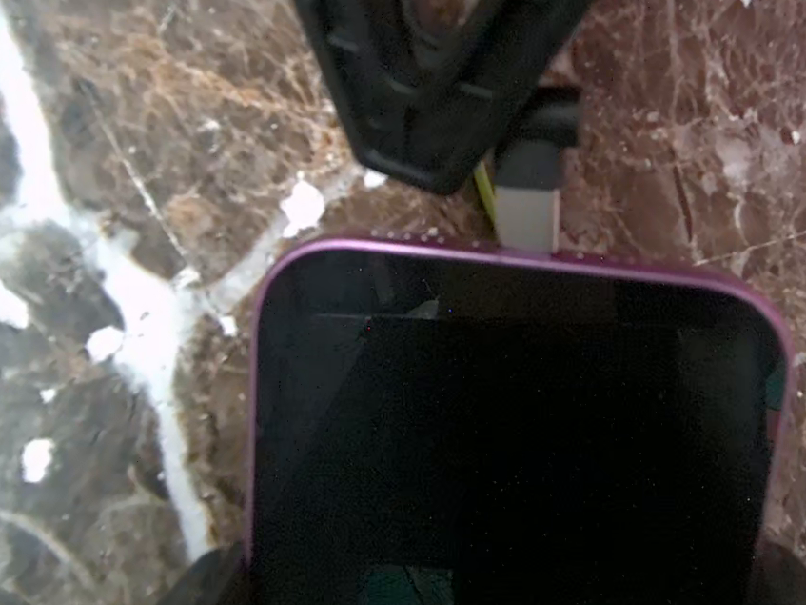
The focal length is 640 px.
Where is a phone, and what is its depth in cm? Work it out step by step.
Location: (514, 434)
Opposite edges: (250, 501), (760, 518)
Span in the image = sqrt((760 - 250)^2 + (518 - 501)^2) = 510 px
True span: about 6.9 cm
Distance from the camera = focal length * true span / span in the image = 640 * 6.9 / 510 = 8.7 cm
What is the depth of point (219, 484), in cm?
11.5
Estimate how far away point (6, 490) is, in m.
0.103
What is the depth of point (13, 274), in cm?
10.4
